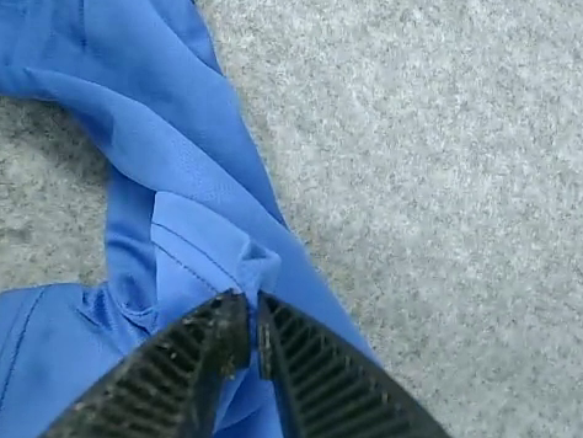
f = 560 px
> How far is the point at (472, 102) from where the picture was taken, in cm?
26.6 centimeters
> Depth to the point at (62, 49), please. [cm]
20.4 centimeters
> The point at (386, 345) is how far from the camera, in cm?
25.4 centimeters
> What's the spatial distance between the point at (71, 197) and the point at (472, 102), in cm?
18.8 centimeters
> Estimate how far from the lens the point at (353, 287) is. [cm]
25.3 centimeters
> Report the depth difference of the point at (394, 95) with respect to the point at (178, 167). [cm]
7.5 centimeters
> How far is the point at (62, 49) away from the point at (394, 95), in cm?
14.4 centimeters
